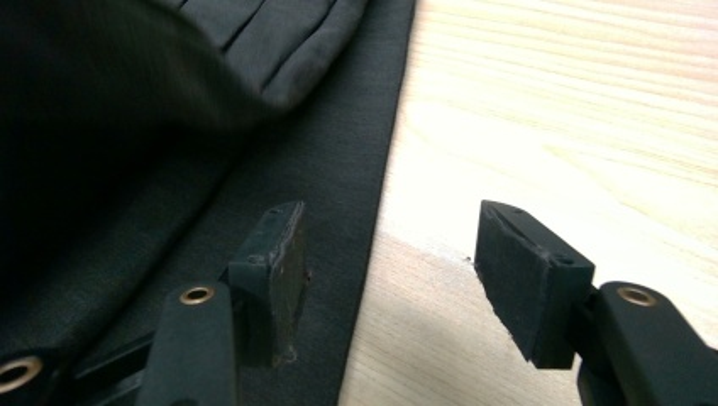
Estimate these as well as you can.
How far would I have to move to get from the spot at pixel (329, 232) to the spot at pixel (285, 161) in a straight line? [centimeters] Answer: Roughly 4.4 cm in a straight line.
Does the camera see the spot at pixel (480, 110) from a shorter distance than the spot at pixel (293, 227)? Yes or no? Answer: no
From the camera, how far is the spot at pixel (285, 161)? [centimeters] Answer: It's roughly 16.9 cm from the lens.
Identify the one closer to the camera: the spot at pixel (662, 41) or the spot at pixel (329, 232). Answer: The spot at pixel (329, 232) is nearer.
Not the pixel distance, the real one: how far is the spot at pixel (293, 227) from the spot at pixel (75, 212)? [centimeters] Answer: Looks like 12.7 cm.
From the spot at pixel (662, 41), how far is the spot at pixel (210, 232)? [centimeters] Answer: Somewhere around 24.0 cm.
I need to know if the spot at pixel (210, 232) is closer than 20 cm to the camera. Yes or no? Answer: yes
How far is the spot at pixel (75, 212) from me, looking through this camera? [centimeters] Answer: Around 15.5 cm.
